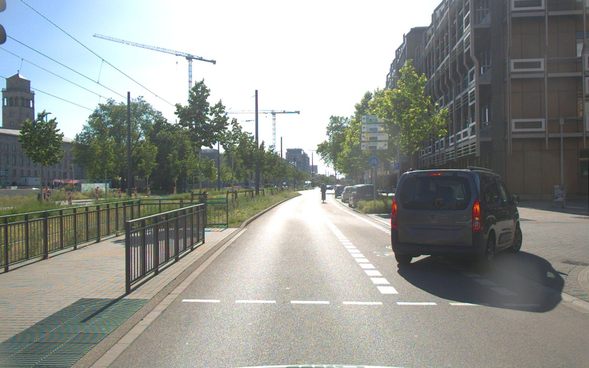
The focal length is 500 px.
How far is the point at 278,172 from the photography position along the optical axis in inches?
2808

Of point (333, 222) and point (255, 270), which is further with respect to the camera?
point (333, 222)

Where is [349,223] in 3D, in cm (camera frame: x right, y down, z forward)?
(202, 160, 1978)

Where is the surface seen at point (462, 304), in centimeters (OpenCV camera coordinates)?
(209, 151, 635)

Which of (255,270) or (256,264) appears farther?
(256,264)

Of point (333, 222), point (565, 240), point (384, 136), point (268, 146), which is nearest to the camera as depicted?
point (565, 240)

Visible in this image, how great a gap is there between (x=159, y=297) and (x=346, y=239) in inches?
304

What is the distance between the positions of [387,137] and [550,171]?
12.8m

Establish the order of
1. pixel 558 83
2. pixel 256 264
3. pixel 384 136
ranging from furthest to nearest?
pixel 558 83
pixel 384 136
pixel 256 264

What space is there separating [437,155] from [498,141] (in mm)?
15856

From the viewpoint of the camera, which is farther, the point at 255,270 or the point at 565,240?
the point at 565,240

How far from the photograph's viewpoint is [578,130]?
3544cm

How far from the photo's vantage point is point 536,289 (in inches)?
291

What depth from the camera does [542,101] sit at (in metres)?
35.6

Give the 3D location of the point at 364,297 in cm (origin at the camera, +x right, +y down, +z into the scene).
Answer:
(88, 150, 672)

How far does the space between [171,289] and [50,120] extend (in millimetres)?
25957

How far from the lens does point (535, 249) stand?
11.6m

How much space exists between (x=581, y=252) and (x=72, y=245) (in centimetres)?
1156

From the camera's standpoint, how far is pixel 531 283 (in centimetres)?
794

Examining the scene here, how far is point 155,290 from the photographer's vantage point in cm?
695

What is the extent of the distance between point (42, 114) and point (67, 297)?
26403 millimetres

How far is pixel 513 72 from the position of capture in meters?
35.8

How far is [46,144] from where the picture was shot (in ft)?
93.9
